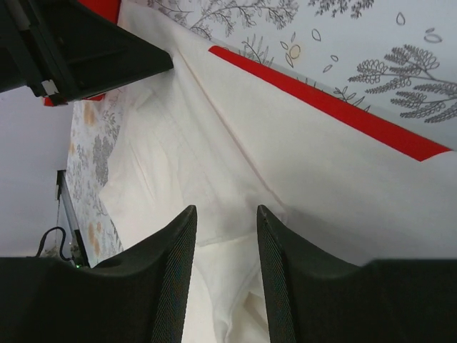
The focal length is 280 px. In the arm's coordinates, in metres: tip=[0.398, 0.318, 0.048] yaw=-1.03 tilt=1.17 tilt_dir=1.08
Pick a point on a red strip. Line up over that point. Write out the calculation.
Red strip: pixel (419, 148)
Going straight down, the gripper lands at: (257, 208)
Gap right in the image ≈ 0.082 m
Gap up in the image ≈ 0.028 m
Image right, in the arm's axes = (cos(yaw), sin(yaw)) = (cos(-1.03), sin(-1.03)) = (0.515, -0.857)
Image up, in the arm's axes = (-sin(yaw), cos(yaw)) = (0.857, 0.515)
Move = gap right * image right + gap up * image up = 0.082 * (0.515, -0.857) + 0.028 * (0.857, 0.515) = (0.066, -0.056) m
Goal = tip + move = (0.398, 0.318) + (0.066, -0.056) = (0.464, 0.262) m
Length of the move = sqrt(0.066^2 + (-0.056)^2) = 0.087 m
Lined up already (within 0.02 m)? 0.087 >= 0.02, so no
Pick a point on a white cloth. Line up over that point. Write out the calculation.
White cloth: pixel (213, 138)
Going straight down, the gripper lands at: (257, 208)
Gap right in the image ≈ -0.039 m
Gap up in the image ≈ 0.046 m
Image right, in the arm's axes = (cos(yaw), sin(yaw)) = (cos(-1.03), sin(-1.03)) = (0.515, -0.857)
Image up, in the arm's axes = (-sin(yaw), cos(yaw)) = (0.857, 0.515)
Move = gap right * image right + gap up * image up = -0.039 * (0.515, -0.857) + 0.046 * (0.857, 0.515) = (0.019, 0.057) m
Goal = tip + move = (0.398, 0.318) + (0.019, 0.057) = (0.417, 0.375) m
Length of the move = sqrt(0.019^2 + 0.057^2) = 0.060 m
Lined up already (within 0.02 m)? 0.060 >= 0.02, so no
